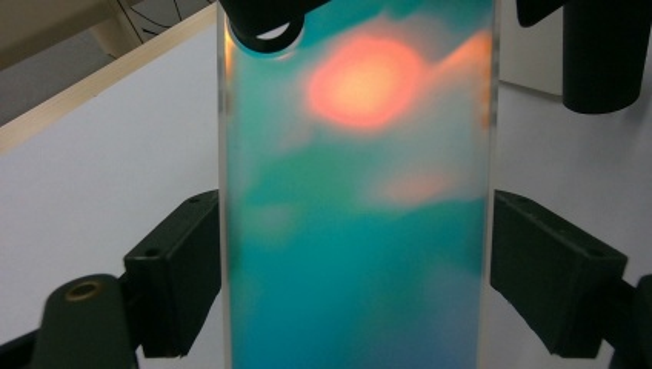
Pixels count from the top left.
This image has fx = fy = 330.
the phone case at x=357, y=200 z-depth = 3.0 inches
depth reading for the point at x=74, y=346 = 1.9 inches
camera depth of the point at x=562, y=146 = 8.5 inches
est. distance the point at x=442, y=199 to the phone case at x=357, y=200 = 0.8 inches
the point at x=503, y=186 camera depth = 8.0 inches
